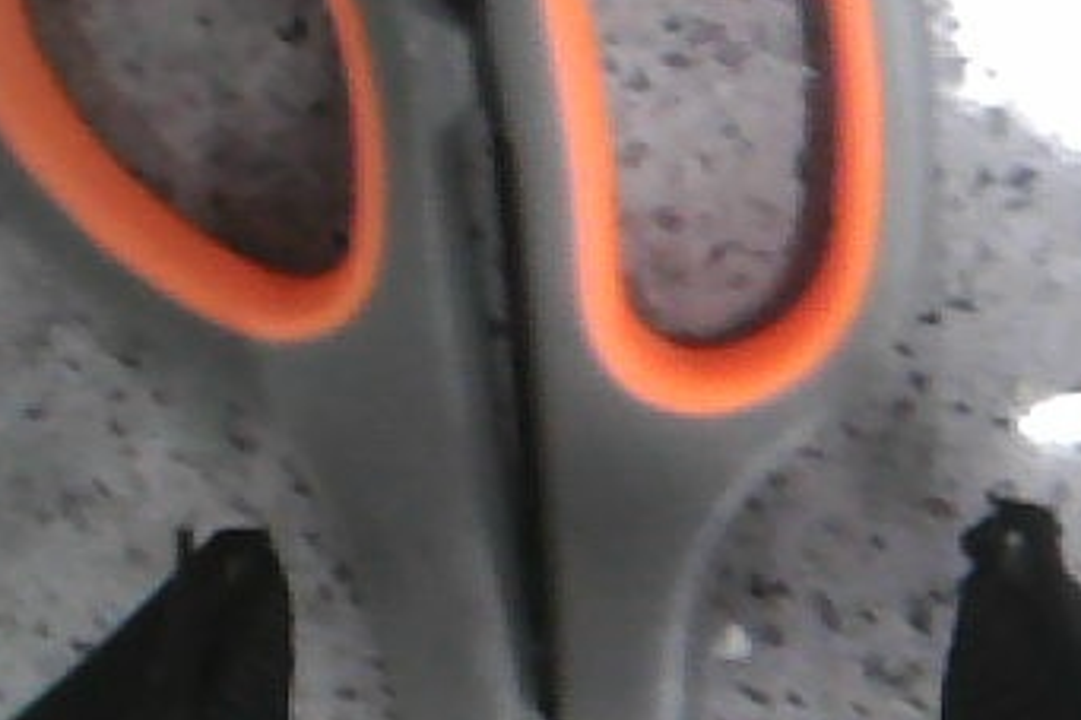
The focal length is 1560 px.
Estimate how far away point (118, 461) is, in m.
0.143
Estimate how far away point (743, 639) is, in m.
0.145
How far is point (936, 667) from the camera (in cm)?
14.4
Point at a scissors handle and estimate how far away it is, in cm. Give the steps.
Pixel: (657, 429)
Edges: (519, 178), (923, 116)
Size in pixels = sqrt((923 - 519)**2 + (178 - 116)**2) = 409 px
True size ~ 3.3 cm
Distance = focal length * true size / size in pixels = 1560 * 3.3 / 409 = 12.6 cm
